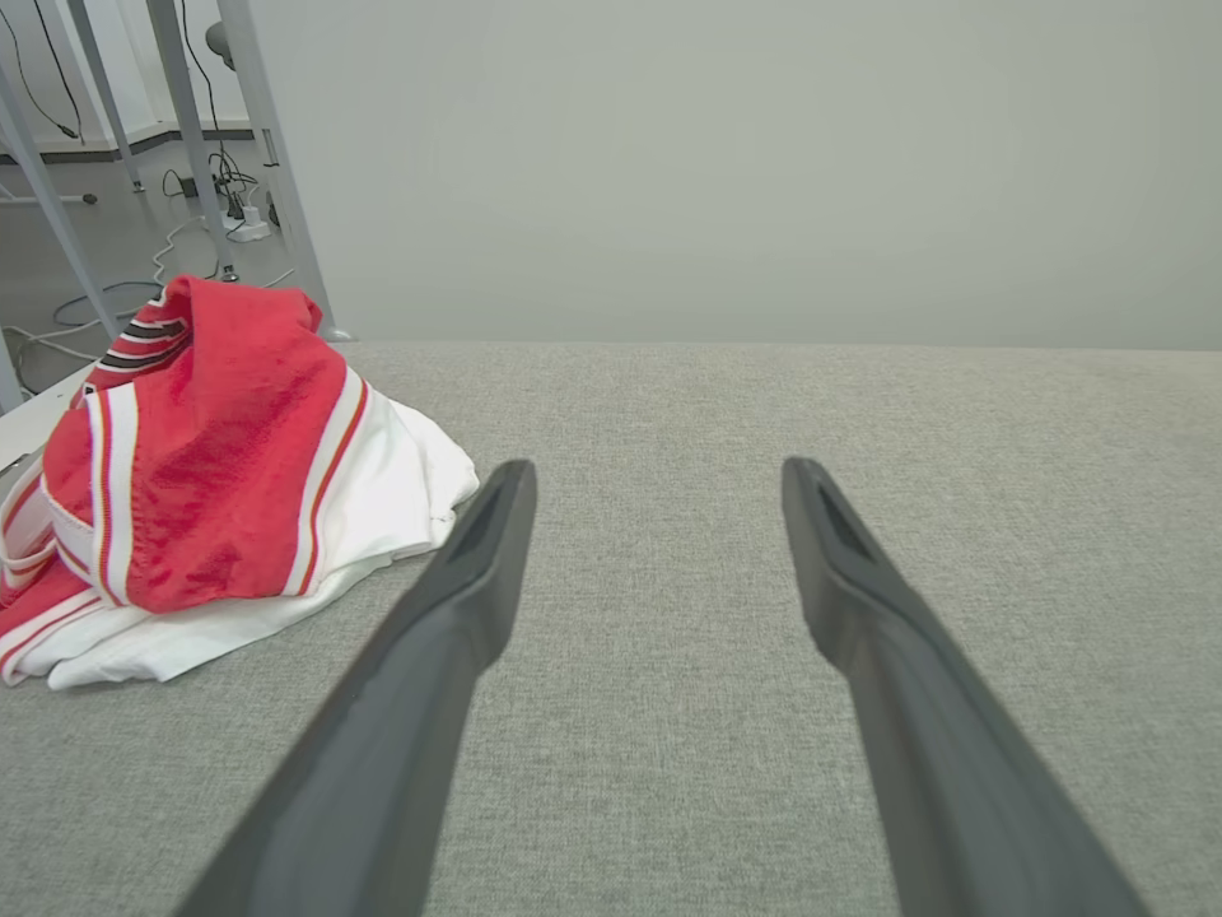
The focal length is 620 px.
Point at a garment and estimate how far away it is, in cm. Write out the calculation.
Position in the image: (214, 497)
Opposite edges: (45, 676), (350, 368)
Span in the image = √((350 - 45)² + (676 - 368)²) = 433 px
Physical span ≈ 16.0 cm
Depth = focal length × physical span / span in the image = 620 × 16.0 / 433 = 22.9 cm
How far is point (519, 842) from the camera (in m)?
0.182
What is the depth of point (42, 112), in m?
2.157
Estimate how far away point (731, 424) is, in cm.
34.5
